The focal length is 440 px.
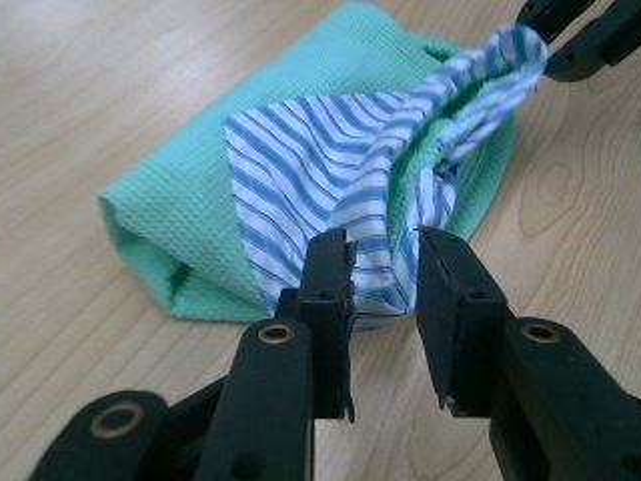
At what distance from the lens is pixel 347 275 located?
0.087m

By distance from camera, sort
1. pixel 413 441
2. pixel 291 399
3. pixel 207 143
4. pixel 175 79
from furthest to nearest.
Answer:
pixel 175 79
pixel 207 143
pixel 413 441
pixel 291 399

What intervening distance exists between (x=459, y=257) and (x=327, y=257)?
27mm

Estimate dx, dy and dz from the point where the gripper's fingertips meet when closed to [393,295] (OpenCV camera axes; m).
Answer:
(0.005, 0.007, 0.003)

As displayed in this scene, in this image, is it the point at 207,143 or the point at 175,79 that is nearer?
the point at 207,143

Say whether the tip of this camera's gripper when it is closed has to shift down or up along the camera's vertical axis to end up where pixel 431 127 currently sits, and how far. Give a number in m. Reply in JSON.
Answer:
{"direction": "up", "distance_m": 0.048}

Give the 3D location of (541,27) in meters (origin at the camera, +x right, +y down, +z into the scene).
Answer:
(0.086, -0.083, 0.165)

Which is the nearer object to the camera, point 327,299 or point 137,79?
point 327,299

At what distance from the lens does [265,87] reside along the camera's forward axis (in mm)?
182

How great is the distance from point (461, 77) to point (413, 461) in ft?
0.448

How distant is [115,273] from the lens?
0.576 ft

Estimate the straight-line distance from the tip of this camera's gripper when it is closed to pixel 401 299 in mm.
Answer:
13

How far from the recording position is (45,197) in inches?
7.81

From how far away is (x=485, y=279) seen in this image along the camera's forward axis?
0.079 meters

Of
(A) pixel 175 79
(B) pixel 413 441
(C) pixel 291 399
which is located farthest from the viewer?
(A) pixel 175 79

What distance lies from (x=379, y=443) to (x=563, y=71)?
14.9cm

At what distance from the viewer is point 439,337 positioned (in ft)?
0.275

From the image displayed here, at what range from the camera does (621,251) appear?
0.164 meters

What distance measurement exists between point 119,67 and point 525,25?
0.207 m

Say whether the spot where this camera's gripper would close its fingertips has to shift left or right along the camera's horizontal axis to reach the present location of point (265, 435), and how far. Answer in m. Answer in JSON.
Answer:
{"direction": "left", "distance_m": 0.021}

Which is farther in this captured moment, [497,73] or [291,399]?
[497,73]

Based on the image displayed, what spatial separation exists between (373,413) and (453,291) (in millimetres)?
80

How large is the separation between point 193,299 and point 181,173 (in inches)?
1.88

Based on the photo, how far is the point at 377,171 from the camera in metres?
0.134

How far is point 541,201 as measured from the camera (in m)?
0.178

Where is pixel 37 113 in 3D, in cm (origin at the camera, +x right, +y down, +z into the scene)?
(-14.5, -6.5, 22.8)

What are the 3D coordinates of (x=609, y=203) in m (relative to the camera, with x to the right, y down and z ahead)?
(0.121, -0.015, 0.175)
